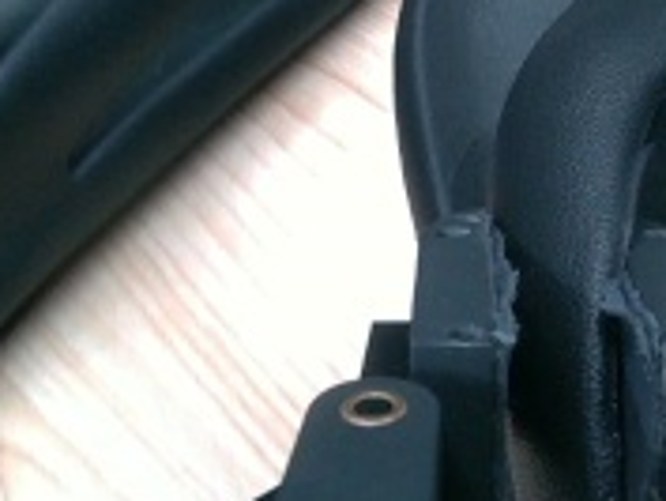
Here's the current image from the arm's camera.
What's the camera's distance to the point at [39, 401] (inches)? Answer in JSON.
=> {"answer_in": 8.6}
distance from the point at [295, 423] to the point at [562, 212] (inches)? Answer in JSON.
=> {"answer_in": 4.2}
So how far away from us is the point at [208, 254] in this picture (inches)? Answer in JSON.
=> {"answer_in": 8.6}
How long would a straight line from the point at [607, 133] to the point at [208, 254] be (inches)? Answer in JSON.
=> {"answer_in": 5.2}
From this vantage point, how far off is the point at [295, 423] (inches)? Answer in JSON.
=> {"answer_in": 7.4}
